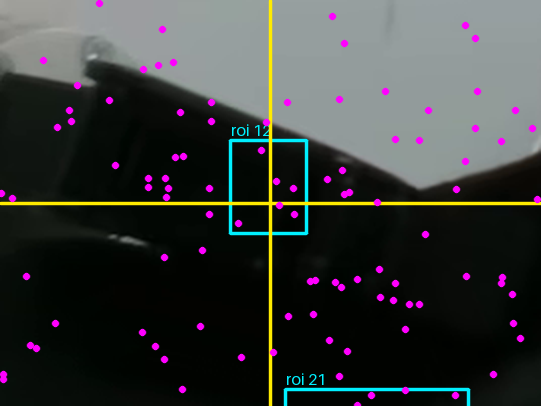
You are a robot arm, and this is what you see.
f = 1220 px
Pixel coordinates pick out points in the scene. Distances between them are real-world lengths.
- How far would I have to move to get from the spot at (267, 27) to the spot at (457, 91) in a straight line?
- Approximately 15.5 cm.
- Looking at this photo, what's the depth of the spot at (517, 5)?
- Roughly 86.5 cm.
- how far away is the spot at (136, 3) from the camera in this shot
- Its depth is about 74.8 cm.
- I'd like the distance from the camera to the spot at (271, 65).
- About 79.2 cm.
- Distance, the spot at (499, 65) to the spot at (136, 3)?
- 27.3 cm
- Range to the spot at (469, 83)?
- That's 85.9 cm.
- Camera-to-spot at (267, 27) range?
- Close to 78.6 cm.
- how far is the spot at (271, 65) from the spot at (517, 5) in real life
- It's about 19.9 cm.
